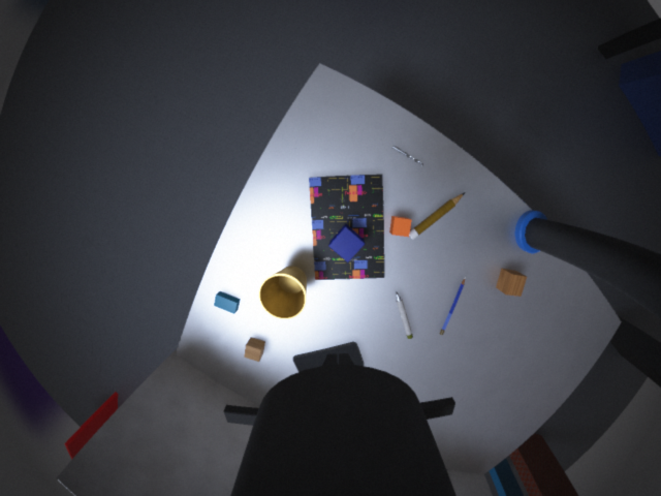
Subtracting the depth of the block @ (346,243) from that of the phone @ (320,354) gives 99 mm.
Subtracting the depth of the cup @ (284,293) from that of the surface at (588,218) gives 608 mm.
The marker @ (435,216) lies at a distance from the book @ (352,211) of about 150 mm.
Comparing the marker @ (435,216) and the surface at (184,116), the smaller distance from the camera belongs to the marker @ (435,216).
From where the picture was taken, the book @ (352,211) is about 469 mm away.
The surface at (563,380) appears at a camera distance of 540 mm.
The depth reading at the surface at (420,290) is 502 mm.
